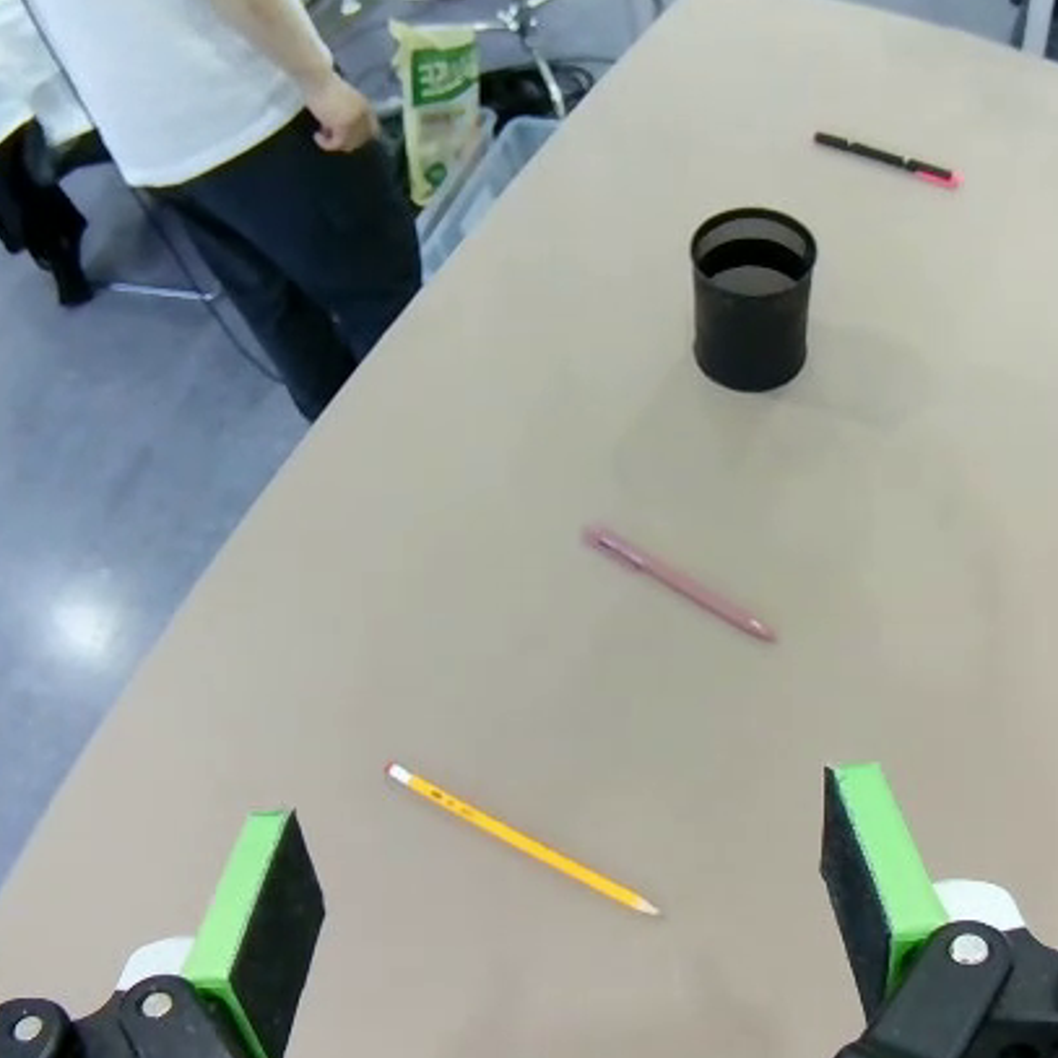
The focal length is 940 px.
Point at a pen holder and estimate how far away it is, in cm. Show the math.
Pixel: (752, 256)
Edges: (752, 209), (752, 391)
Span in the image = 391 - 209 = 182 px
Actual span ≈ 12.7 cm
Depth = focal length · actual span / span in the image = 940 · 12.7 / 182 = 65.6 cm
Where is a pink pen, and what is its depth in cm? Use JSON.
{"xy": [596, 536], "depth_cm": 61.0}
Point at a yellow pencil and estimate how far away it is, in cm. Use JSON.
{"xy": [401, 775], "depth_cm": 54.8}
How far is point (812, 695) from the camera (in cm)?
54.1
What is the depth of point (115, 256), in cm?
236.6
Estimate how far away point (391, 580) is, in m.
0.619
